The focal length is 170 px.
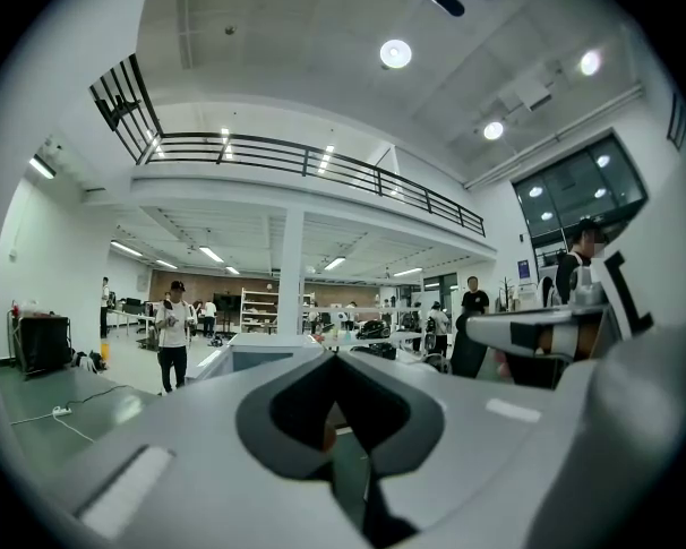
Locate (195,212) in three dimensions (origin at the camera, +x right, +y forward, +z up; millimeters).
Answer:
(-2392, 2150, 1015)

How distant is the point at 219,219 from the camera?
8.012 ft

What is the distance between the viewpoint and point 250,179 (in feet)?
5.42

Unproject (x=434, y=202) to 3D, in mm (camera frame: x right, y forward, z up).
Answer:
(1990, 3322, 1574)

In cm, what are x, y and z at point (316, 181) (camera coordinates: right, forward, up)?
(-32.5, 194.6, 115.4)

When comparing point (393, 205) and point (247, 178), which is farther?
point (393, 205)

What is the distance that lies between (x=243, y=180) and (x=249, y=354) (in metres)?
1.91

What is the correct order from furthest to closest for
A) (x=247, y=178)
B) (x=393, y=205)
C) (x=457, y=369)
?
1. (x=393, y=205)
2. (x=247, y=178)
3. (x=457, y=369)

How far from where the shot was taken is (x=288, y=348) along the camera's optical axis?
70.2cm

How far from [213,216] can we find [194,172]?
107.1cm

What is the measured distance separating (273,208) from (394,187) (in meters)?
2.26

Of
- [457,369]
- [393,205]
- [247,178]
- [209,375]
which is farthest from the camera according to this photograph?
[393,205]

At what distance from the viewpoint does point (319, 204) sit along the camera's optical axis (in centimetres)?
201.9

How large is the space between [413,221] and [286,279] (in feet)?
7.05

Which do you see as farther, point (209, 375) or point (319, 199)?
point (319, 199)

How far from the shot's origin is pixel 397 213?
7.974 ft

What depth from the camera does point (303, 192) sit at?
1.96m

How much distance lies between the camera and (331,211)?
6.768 ft

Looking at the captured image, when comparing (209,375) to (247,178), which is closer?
(209,375)

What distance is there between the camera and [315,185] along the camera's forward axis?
193.7 centimetres

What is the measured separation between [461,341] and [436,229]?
2309mm

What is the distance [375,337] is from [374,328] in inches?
4.85

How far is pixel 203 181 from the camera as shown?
1509mm
